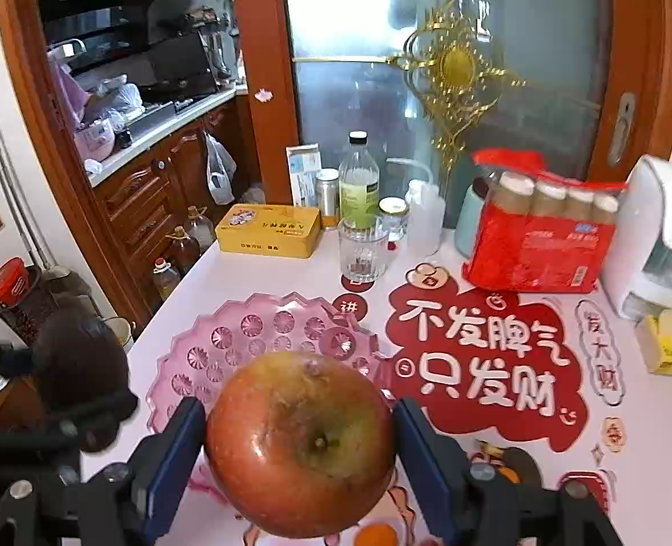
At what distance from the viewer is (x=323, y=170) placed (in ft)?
2.148

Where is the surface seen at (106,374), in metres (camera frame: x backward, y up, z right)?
(-0.138, -0.048, -0.111)

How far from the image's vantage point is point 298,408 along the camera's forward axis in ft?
0.302

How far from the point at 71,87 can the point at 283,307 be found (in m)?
1.122

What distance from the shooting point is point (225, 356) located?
432mm

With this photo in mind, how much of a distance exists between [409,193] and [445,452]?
602 mm

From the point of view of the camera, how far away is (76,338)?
0.134 meters

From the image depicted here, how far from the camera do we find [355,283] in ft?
1.896

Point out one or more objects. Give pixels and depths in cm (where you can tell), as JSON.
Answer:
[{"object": "plate", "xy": [206, 357], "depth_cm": 41.8}, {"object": "yellow carton", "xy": [668, 346]}, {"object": "avocado", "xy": [77, 363], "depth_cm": 13.0}, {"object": "red-green apple", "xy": [297, 443], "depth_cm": 8.7}]

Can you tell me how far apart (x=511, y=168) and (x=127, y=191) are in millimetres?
1358

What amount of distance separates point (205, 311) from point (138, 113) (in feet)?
4.207

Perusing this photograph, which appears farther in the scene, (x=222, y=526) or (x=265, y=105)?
(x=265, y=105)

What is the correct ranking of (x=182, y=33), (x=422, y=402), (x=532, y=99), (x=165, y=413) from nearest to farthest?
1. (x=165, y=413)
2. (x=422, y=402)
3. (x=532, y=99)
4. (x=182, y=33)

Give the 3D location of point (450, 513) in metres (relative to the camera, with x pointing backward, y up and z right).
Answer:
(-0.061, -0.052, 0.027)

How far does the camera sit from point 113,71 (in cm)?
145.5

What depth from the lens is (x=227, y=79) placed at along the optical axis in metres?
2.004

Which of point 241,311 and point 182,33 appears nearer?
point 241,311

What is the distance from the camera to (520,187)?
45.3 centimetres
